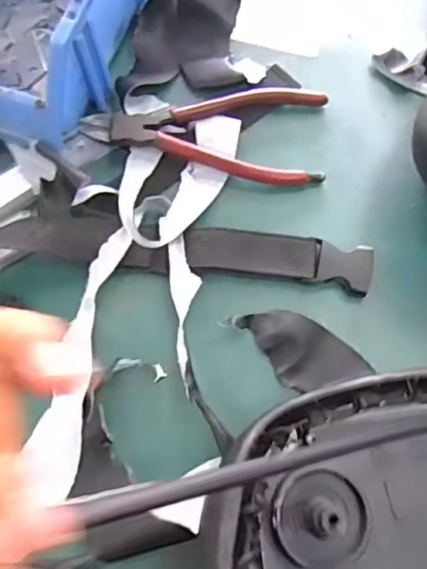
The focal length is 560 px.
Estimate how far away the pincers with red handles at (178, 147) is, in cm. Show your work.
Opposite edges: (81, 120), (323, 180)
Real size ≈ 16.2 cm
Size in pixels = √((323 − 81)² + (180 − 120)²) = 249 px
Distance = focal length × real size ÷ size in pixels = 560 × 16.2 ÷ 249 = 36.4 cm
